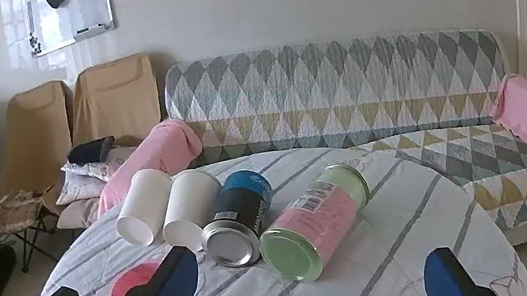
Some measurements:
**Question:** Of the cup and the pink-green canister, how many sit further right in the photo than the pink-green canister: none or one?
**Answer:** None.

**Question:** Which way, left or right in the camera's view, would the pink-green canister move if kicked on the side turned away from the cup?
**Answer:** Left.

